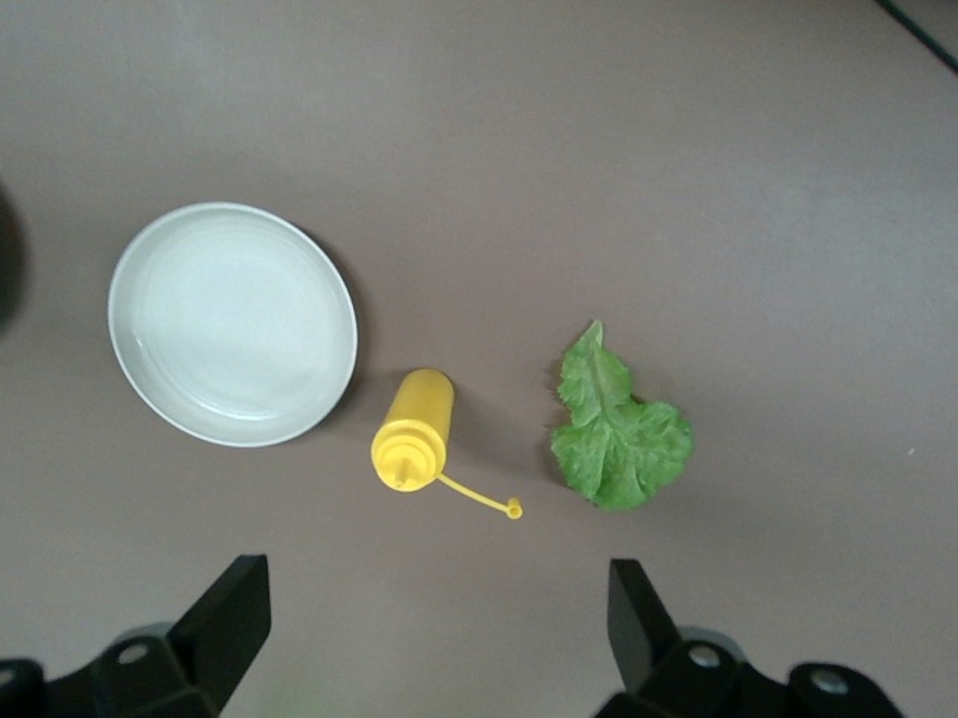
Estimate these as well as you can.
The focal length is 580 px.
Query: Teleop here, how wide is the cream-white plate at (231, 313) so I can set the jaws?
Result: Approximately 20.0 centimeters.
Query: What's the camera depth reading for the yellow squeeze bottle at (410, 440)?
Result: Approximately 35.7 centimeters.
